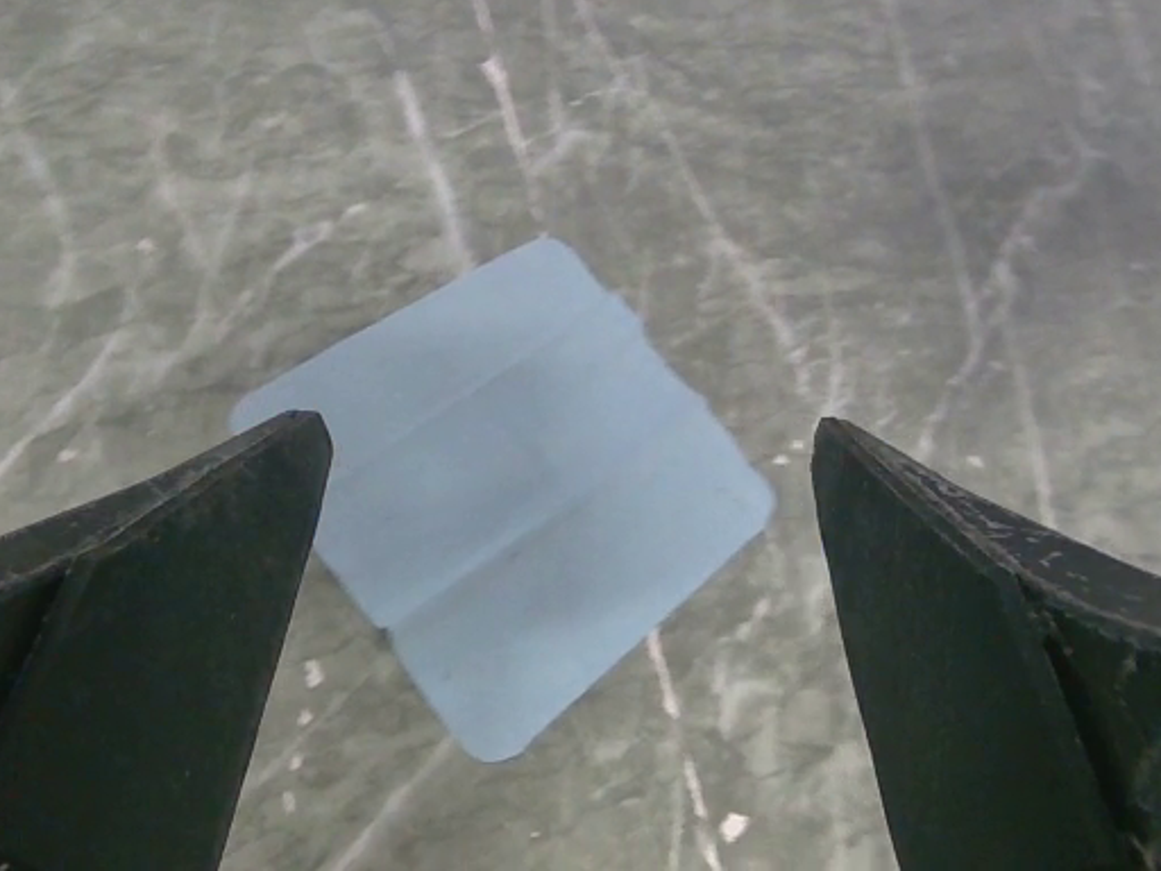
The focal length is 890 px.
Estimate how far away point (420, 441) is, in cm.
27.8
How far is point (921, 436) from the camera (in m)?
0.356
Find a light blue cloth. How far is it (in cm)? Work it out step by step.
Pixel: (536, 491)
Endpoints: (390, 315), (636, 644)
Size in the image = sqrt((636 - 390)^2 + (644 - 315)^2) = 411 px
Actual size ≈ 13.1 cm
Depth = focal length * actual size / size in the image = 890 * 13.1 / 411 = 28.4 cm
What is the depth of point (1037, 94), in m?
0.515
